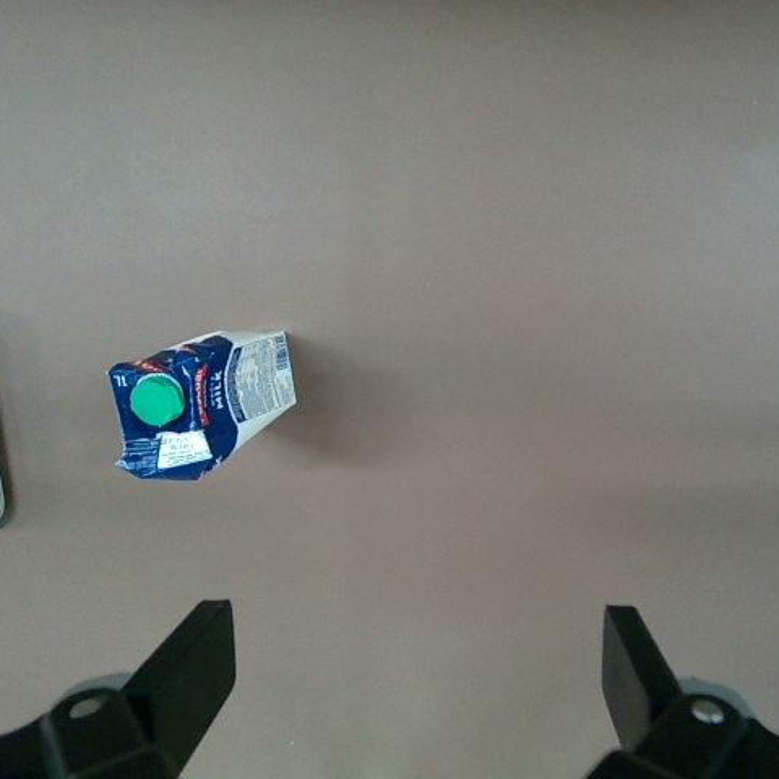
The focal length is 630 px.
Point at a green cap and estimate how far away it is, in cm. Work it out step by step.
Position in the image: (158, 398)
Edges: (144, 376), (168, 423)
Size in the image = sqrt((168 - 144)^2 + (423 - 376)^2) = 53 px
Real size ≈ 3.3 cm
Distance from the camera = focal length * real size / size in the image = 630 * 3.3 / 53 = 39.2 cm
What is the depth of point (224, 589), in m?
0.643
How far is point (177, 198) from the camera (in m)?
0.571
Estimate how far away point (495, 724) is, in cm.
66.5
